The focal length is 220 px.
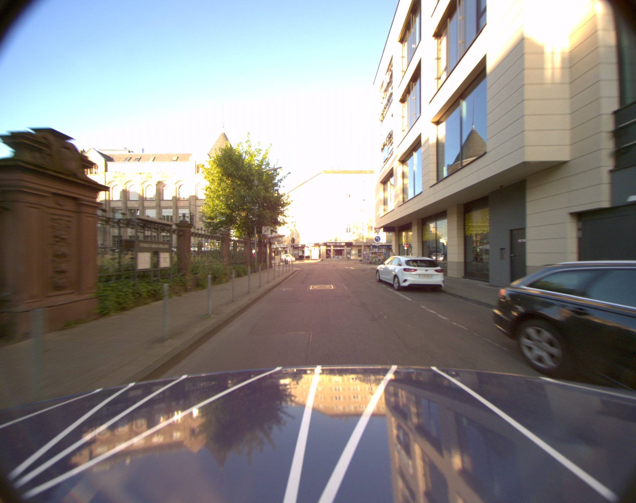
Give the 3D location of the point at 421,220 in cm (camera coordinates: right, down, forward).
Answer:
(748, -244, 1626)

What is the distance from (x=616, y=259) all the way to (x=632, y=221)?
92 cm

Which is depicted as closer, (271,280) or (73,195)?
(73,195)

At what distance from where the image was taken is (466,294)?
335 inches

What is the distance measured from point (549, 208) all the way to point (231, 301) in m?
10.3

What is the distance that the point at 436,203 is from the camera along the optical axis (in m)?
10.9

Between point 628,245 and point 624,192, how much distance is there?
1246 mm

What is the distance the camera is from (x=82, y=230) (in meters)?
4.46

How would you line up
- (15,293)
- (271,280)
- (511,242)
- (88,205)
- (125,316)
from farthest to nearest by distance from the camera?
(271,280) → (511,242) → (125,316) → (88,205) → (15,293)

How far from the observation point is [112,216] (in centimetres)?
529

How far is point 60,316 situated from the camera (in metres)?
4.05

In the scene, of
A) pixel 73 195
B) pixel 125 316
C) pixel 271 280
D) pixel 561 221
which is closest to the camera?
pixel 73 195

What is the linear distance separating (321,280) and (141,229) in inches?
358

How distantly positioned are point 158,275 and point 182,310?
4.98ft

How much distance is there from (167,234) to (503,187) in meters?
11.8

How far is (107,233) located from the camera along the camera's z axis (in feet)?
16.8

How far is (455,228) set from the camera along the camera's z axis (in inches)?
460

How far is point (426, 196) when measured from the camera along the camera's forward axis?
1195cm

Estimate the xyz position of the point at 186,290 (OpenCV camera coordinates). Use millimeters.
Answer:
(-4619, 1258, 7775)

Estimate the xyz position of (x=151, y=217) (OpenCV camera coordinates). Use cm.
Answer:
(-3416, -745, 4545)

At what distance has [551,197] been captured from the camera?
6.62 meters

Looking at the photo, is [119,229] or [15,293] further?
[119,229]

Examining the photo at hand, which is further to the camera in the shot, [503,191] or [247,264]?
[247,264]
